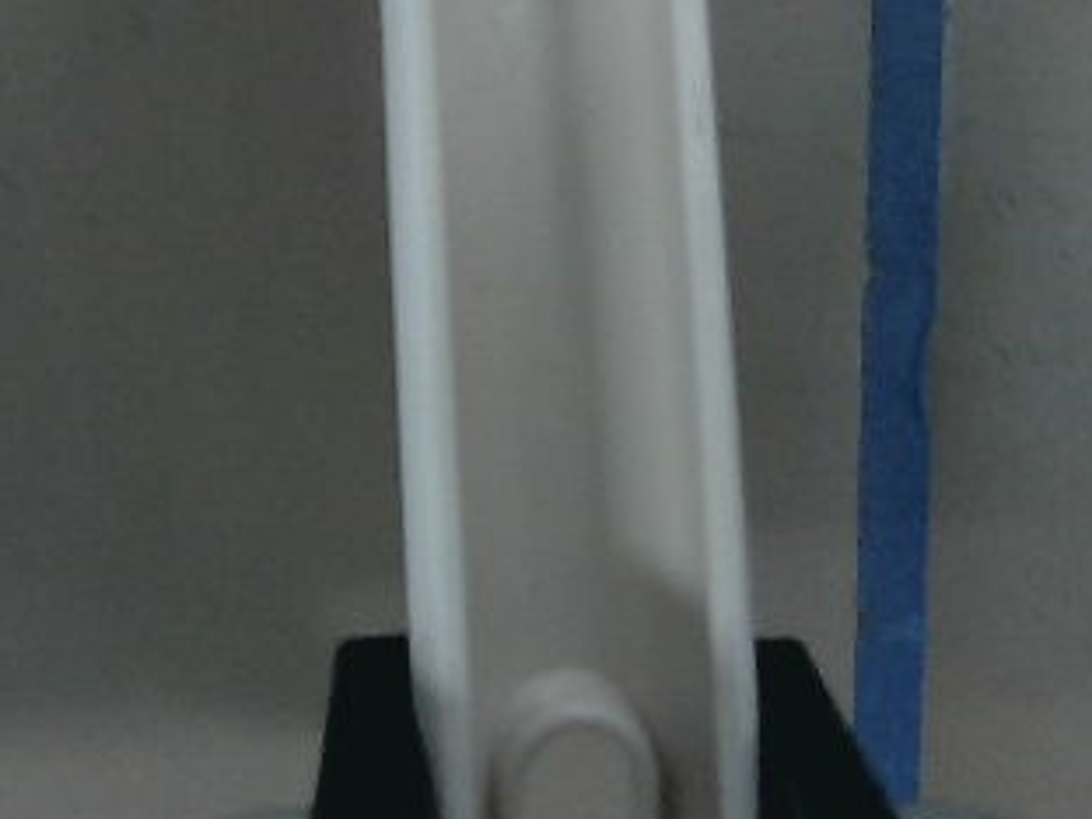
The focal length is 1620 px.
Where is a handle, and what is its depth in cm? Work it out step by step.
Position in the image: (558, 243)
Opposite edges: (402, 410), (731, 405)
Apparent size = √((731 − 402)² + (410 − 405)²) = 329 px
Physical size ≈ 2.9 cm
Distance = focal length × physical size / apparent size = 1620 × 2.9 / 329 = 14.3 cm
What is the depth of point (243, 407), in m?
0.220
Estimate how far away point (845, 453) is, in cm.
22.5
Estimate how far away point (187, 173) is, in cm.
21.8
